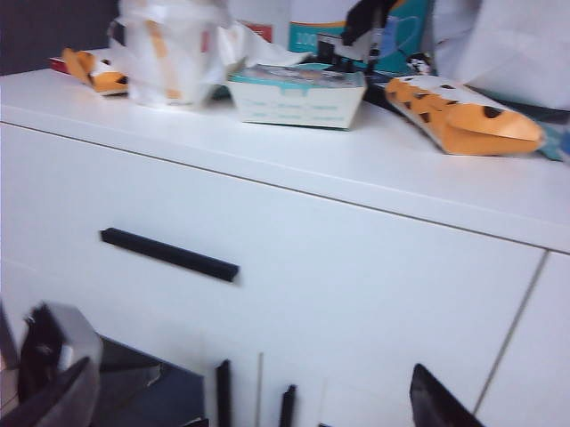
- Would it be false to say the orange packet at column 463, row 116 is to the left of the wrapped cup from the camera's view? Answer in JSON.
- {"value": "yes"}
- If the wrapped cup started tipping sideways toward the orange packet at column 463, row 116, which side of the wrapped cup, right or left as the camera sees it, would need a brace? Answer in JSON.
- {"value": "right"}
